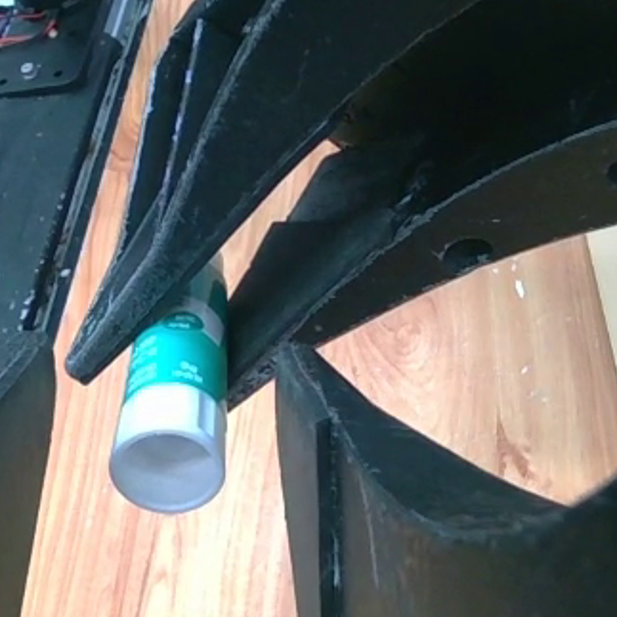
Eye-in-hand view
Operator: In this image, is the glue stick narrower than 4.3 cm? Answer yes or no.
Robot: Yes.
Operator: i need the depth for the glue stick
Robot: About 13.5 cm.
